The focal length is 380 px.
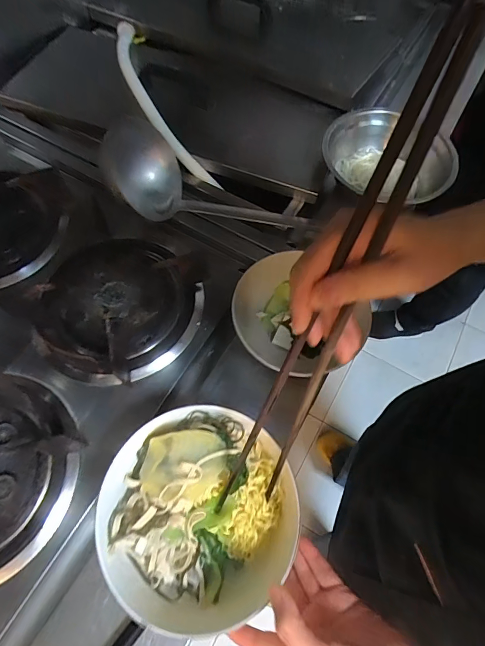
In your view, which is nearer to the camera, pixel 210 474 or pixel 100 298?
pixel 210 474

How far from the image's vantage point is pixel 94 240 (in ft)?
1.733

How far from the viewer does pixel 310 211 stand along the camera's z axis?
59.2cm

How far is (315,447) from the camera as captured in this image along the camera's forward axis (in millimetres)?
1154

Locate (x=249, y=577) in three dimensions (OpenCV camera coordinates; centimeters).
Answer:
(0.6, 23.0, 34.0)

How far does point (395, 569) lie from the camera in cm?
43.9

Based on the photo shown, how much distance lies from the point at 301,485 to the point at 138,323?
835 millimetres

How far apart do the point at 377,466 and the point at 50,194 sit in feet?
2.023

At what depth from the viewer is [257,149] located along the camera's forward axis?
2.004 feet

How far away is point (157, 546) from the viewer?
1.130ft

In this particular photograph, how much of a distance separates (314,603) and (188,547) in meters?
0.118

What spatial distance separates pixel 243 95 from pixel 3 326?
1.623 feet

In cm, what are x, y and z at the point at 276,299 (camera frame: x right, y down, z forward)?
(4.2, -3.0, 47.2)

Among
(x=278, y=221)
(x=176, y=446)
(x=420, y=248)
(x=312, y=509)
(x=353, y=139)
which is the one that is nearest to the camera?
(x=420, y=248)

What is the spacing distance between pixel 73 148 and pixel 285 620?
686mm

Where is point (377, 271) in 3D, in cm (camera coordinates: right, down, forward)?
(7.9, -3.0, 22.0)

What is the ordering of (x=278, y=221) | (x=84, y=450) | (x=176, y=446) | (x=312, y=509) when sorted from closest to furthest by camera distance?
(x=176, y=446), (x=84, y=450), (x=278, y=221), (x=312, y=509)

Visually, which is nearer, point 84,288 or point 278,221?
point 84,288

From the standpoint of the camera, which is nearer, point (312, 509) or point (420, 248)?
point (420, 248)

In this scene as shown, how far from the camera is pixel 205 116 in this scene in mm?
632

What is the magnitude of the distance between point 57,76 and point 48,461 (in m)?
0.695

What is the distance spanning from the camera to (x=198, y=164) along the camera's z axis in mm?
596

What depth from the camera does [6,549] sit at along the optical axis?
1.245ft
